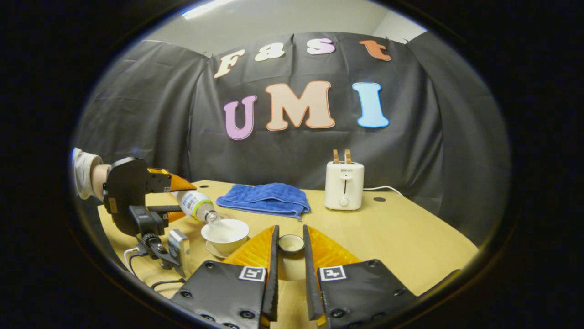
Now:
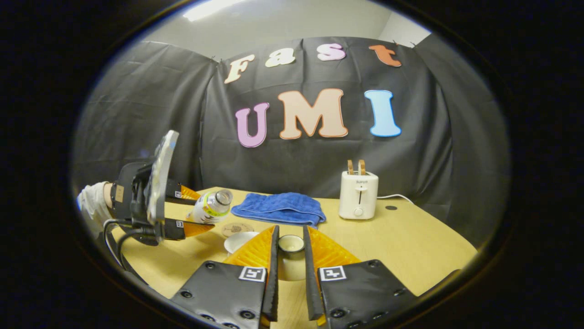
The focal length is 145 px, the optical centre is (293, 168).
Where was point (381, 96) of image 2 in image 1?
[369, 88]
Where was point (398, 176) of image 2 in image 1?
[386, 168]
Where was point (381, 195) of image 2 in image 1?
[369, 186]
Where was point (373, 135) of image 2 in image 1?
[360, 127]
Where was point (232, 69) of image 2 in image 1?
[222, 64]
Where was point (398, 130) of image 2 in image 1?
[386, 122]
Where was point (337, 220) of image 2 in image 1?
[322, 210]
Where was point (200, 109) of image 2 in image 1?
[189, 103]
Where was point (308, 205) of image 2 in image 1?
[293, 195]
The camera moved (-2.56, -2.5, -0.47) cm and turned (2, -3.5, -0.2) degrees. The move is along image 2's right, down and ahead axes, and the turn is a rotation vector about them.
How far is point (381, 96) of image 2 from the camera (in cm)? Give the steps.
Match in image 1: (369, 88)
Lens distortion: too large to triangulate
Estimated depth: about 58.5 cm
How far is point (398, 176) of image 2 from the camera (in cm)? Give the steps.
Match in image 1: (386, 168)
Lens distortion: too large to triangulate
Estimated depth: about 58.0 cm
